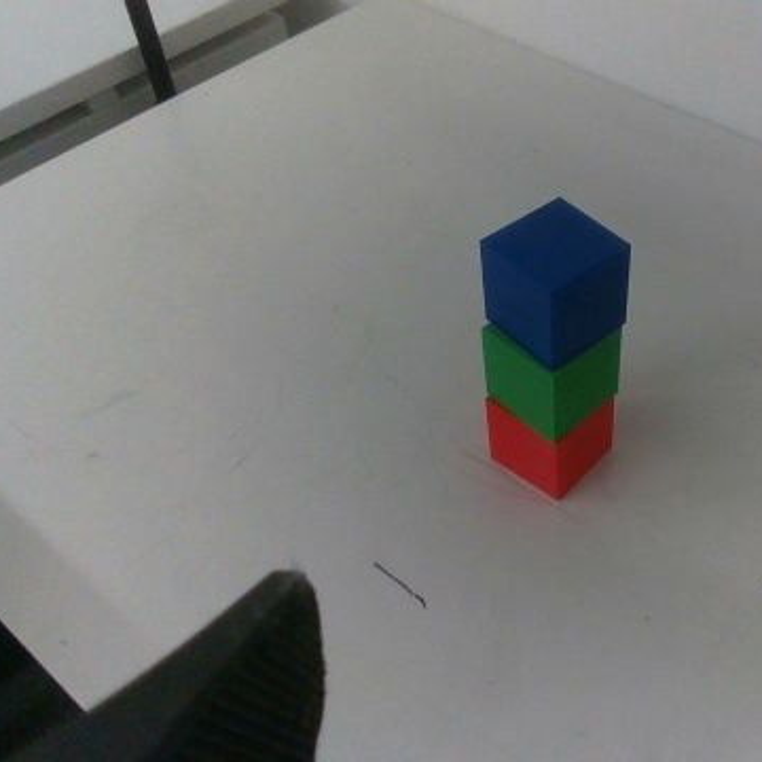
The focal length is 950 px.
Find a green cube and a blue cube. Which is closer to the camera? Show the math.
Green cube: at (545, 394), depth ≈ 46.0 cm
Blue cube: at (555, 257), depth ≈ 41.6 cm
Depths: 41.6 < 46.0
Closer: blue cube
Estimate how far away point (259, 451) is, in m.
0.545
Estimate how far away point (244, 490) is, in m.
0.526
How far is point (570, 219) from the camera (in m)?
0.432
